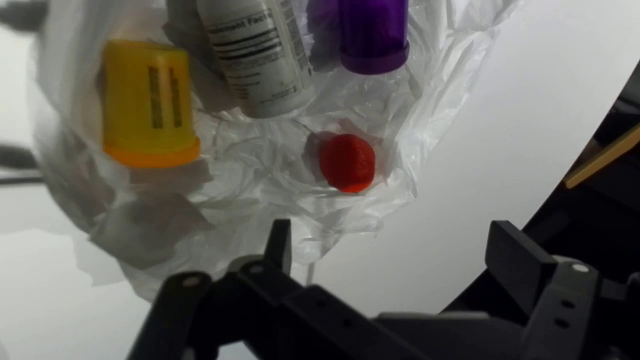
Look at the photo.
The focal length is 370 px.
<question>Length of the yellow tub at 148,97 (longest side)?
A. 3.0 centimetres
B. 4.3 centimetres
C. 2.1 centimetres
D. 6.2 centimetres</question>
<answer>D. 6.2 centimetres</answer>
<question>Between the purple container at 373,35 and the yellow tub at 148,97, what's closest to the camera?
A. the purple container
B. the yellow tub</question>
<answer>B. the yellow tub</answer>
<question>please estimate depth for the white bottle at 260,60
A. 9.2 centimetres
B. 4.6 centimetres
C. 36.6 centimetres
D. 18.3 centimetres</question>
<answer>D. 18.3 centimetres</answer>
